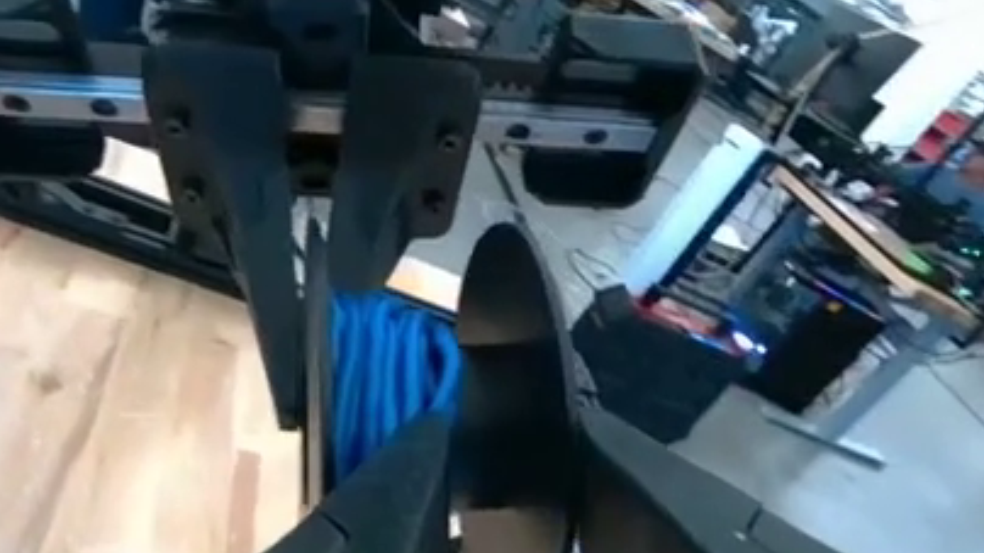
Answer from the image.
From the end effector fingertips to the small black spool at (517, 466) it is 0.006 m.
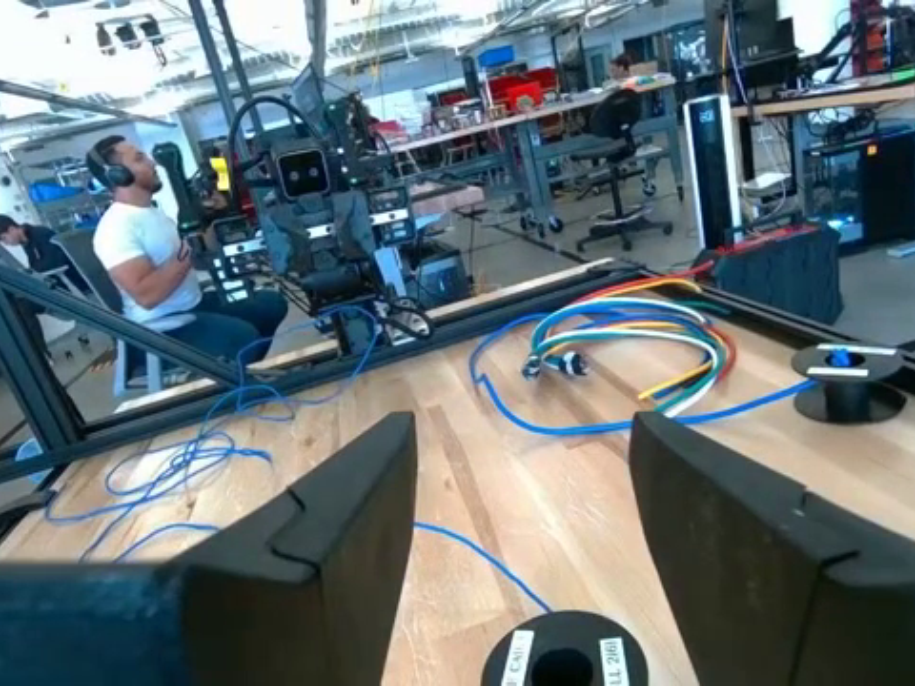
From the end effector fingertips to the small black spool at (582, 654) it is 0.191 m.
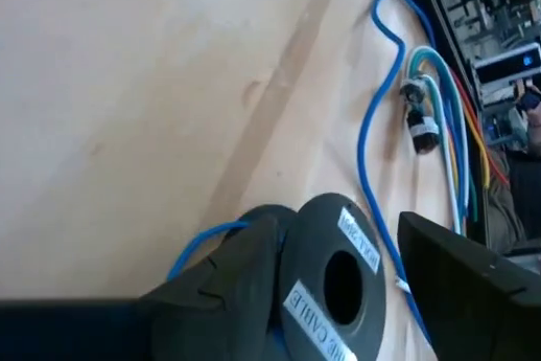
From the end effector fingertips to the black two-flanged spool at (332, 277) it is 0.018 m.
